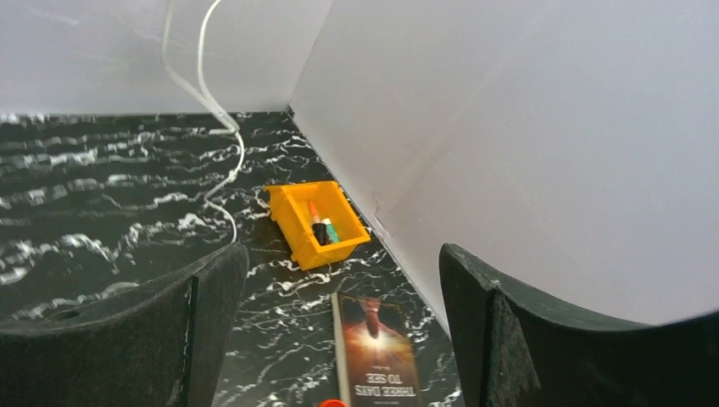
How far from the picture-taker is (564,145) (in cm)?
55.5

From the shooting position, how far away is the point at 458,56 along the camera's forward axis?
25.25 inches

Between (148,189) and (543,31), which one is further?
(148,189)

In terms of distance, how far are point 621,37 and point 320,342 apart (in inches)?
23.91

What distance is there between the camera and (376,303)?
0.666m

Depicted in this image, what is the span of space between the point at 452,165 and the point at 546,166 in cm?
16.4

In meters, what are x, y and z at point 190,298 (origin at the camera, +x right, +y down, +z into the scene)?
(-0.046, 0.025, 0.098)

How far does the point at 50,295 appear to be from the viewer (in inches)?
17.19

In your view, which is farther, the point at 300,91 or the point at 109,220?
the point at 300,91

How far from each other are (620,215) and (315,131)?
644mm

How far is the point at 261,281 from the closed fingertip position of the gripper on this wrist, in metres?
0.476

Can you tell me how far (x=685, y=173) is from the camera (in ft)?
1.527

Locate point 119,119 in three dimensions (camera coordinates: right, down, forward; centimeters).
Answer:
(-43.1, -15.8, 65.4)

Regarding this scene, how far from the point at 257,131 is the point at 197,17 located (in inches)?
9.75

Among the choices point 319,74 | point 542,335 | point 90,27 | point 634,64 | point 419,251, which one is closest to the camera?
point 542,335

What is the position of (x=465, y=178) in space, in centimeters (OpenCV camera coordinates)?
(19.2, -5.3, 67.3)

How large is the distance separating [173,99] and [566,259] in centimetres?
78.1

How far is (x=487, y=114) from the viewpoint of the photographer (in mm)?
625

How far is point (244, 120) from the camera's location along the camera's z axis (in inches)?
32.32

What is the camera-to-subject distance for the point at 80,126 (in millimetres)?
603

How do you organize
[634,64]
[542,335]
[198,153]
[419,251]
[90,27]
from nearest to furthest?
[542,335], [634,64], [90,27], [198,153], [419,251]

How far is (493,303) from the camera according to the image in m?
0.091

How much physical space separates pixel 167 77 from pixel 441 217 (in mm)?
597

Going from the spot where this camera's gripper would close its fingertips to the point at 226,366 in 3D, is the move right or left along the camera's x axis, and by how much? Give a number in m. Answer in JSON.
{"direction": "left", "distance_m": 0.169}

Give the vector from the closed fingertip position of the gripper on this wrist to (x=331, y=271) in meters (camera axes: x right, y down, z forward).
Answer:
(-0.044, 0.100, 0.524)

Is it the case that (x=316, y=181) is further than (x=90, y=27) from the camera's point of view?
Yes

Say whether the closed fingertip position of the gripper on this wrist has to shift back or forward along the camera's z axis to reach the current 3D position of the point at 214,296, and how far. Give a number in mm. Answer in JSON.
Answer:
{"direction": "back", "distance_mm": 35}
